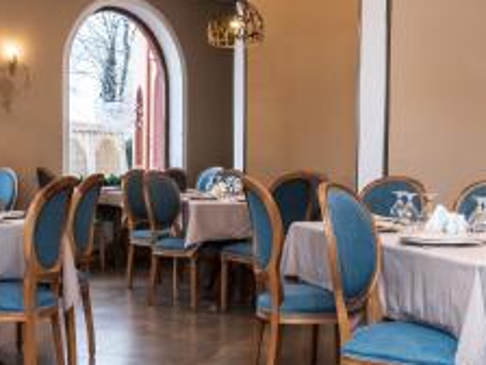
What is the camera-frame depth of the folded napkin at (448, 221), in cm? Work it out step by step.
Edges: (425, 223), (468, 227)
True size across the line of sight ~ 17.2 cm
Size in pixels = sqrt((468 - 425)**2 + (227 - 223)**2) = 43 px
Focal length ~ 840 px
Distance = focal length * true size / size in pixels = 840 * 17.2 / 43 = 336.0 cm
